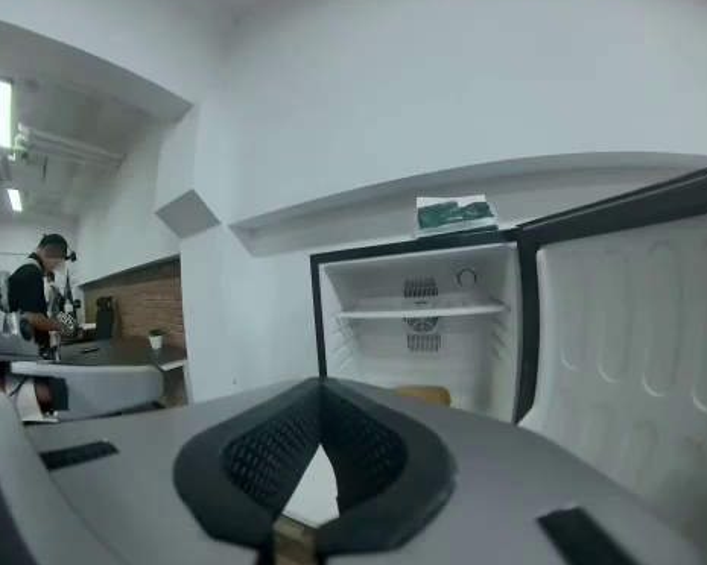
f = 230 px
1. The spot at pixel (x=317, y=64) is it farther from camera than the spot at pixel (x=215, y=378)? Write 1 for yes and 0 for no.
0
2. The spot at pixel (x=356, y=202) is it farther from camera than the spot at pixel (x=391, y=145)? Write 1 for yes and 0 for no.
1
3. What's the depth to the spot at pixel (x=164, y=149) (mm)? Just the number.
899
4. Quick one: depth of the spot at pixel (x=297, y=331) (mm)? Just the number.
1006
